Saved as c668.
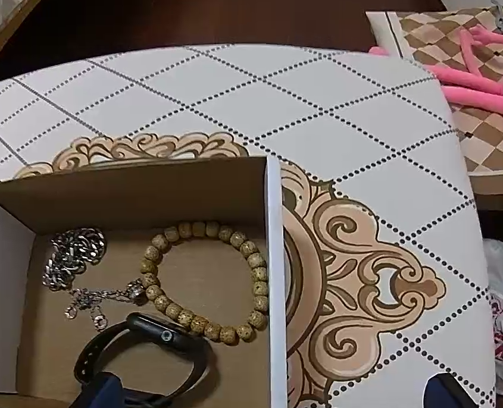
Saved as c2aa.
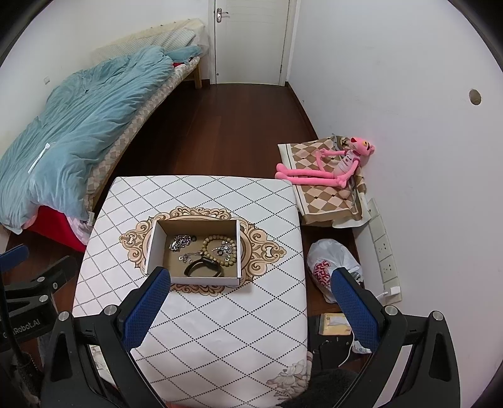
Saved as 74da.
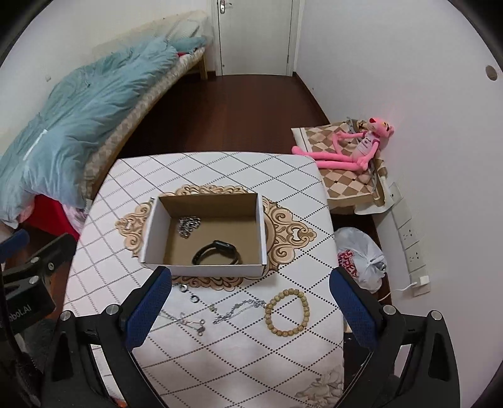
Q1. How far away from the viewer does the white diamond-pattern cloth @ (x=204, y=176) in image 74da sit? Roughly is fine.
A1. The distance from the camera to the white diamond-pattern cloth @ (x=204, y=176) in image 74da is 422mm.

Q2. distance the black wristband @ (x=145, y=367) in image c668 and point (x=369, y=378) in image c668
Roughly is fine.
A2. The actual distance between the black wristband @ (x=145, y=367) in image c668 and point (x=369, y=378) in image c668 is close to 128mm.

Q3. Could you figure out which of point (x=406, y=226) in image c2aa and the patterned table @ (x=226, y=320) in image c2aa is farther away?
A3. Between point (x=406, y=226) in image c2aa and the patterned table @ (x=226, y=320) in image c2aa, the object deeper in the scene is point (x=406, y=226) in image c2aa.

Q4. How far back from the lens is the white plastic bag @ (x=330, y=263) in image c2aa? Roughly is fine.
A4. The estimated depth of the white plastic bag @ (x=330, y=263) in image c2aa from the camera is 698mm.

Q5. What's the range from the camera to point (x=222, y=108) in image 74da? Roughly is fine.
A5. Measured from the camera, point (x=222, y=108) in image 74da is 1416mm away.

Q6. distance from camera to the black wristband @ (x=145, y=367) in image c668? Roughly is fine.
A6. The black wristband @ (x=145, y=367) in image c668 lies at roughly 188mm from the camera.

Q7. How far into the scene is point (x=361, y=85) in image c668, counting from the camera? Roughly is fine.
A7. The camera is separated from point (x=361, y=85) in image c668 by 286mm.

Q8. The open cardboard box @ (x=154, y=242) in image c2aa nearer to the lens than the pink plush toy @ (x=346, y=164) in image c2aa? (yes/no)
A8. yes

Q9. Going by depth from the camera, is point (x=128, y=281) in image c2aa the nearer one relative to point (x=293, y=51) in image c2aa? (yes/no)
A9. yes

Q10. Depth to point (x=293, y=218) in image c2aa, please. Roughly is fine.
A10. Looking through the camera, point (x=293, y=218) in image c2aa is about 476mm away.

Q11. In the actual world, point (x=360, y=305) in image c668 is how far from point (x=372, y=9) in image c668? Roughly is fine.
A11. A string stretched from point (x=360, y=305) in image c668 to point (x=372, y=9) in image c668 would measure 1220mm.

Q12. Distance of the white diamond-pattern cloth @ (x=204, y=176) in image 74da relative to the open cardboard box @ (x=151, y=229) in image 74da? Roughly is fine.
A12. The real-world distance between the open cardboard box @ (x=151, y=229) in image 74da and the white diamond-pattern cloth @ (x=204, y=176) in image 74da is approximately 188mm.

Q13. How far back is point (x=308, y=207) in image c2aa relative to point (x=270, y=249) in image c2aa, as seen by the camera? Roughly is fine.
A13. The depth of point (x=308, y=207) in image c2aa exceeds that of point (x=270, y=249) in image c2aa by 353mm.

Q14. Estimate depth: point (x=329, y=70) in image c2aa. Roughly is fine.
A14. Relative to the camera, point (x=329, y=70) in image c2aa sits at a depth of 940mm.

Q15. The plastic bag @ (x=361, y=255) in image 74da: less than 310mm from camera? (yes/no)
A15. no

